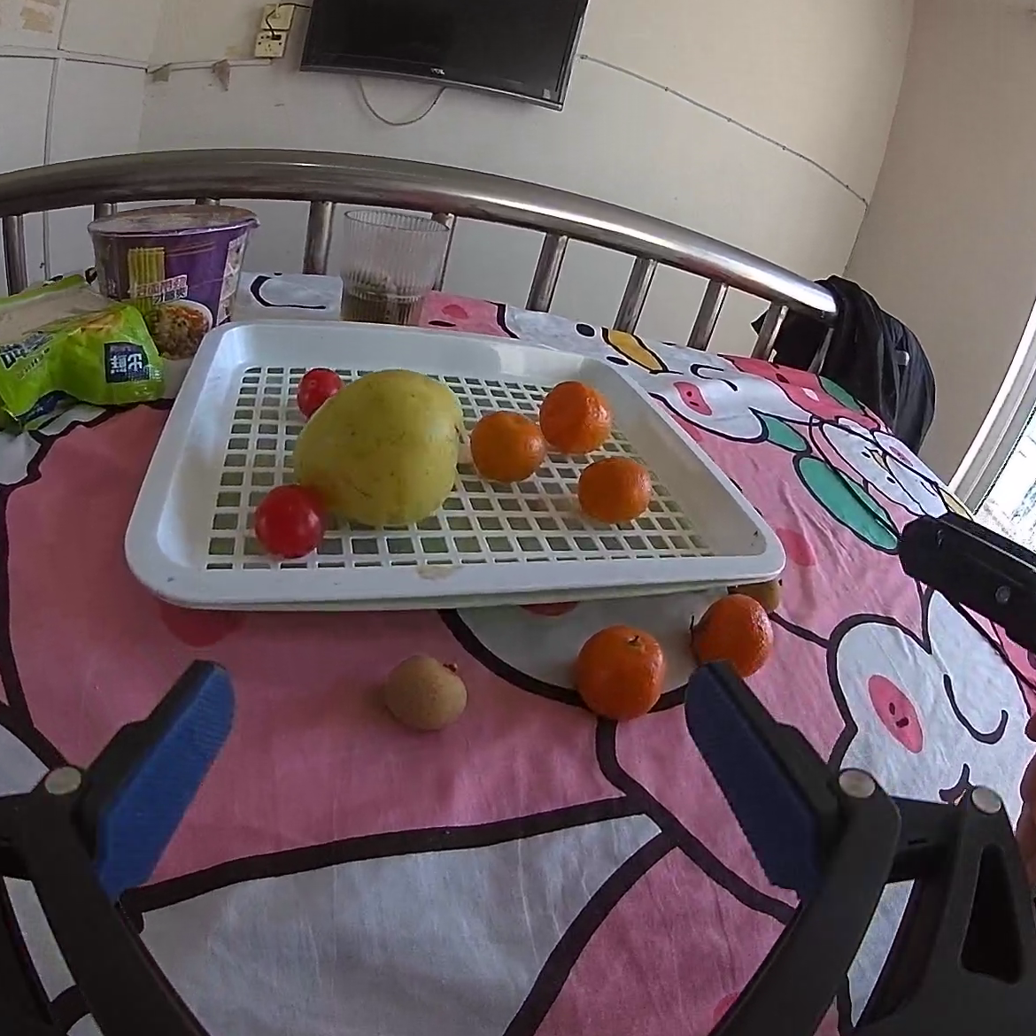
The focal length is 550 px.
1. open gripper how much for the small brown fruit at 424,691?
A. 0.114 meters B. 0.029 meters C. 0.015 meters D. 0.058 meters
B
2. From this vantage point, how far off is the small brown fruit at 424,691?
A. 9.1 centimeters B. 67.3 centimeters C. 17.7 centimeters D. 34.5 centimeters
C
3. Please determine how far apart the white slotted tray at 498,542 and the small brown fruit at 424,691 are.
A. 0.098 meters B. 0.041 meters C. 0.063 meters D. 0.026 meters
A
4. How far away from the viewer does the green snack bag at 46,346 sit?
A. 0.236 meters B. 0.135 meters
A
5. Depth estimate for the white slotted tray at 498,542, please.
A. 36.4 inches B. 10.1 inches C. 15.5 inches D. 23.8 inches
B
